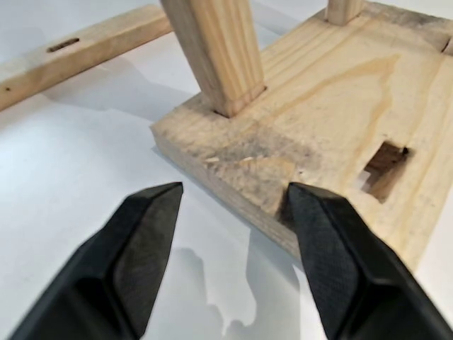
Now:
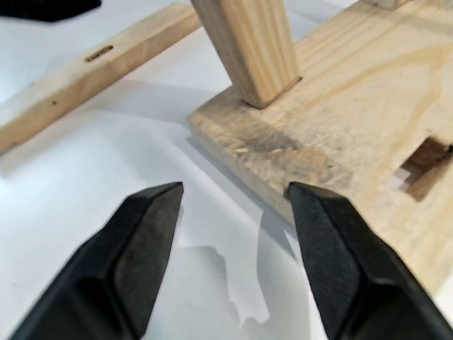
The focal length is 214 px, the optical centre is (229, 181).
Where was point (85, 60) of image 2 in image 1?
[48, 50]
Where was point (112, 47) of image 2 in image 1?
[78, 39]
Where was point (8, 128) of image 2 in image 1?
out of view
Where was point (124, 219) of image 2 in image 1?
on the gripper
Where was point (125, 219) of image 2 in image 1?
on the gripper
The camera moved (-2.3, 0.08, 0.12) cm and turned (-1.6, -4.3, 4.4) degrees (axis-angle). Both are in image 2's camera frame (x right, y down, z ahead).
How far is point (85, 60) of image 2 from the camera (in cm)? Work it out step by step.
In image 1: (48, 50)
Lens distortion: small
Without the rotation = (48, 50) rotated by (1.6, 4.3, -4.4) degrees = (62, 63)
Parallax in x = 62 - 85 = -23 px
Pixels from centre = 62 - 229 = -167 px
Depth = (focal length * move right - pixels from centre * move ahead) / parallax = (214 * (-2.3) - (-167) * 0.12) / (-23) = (-492.2 - (-20.04)) / (-23) = -472.16 / (-23) = 20.5 cm
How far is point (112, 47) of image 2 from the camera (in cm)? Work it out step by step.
In image 1: (78, 39)
Lens distortion: small
Without the rotation = (78, 39) rotated by (1.6, 4.3, -4.4) degrees = (88, 49)
Parallax in x = 88 - 112 = -24 px
Pixels from centre = 88 - 229 = -141 px
Depth = (focal length * move right - pixels from centre * move ahead) / parallax = (214 * (-2.3) - (-141) * 0.12) / (-24) = (-492.2 - (-16.92)) / (-24) = -475.28 / (-24) = 19.8 cm
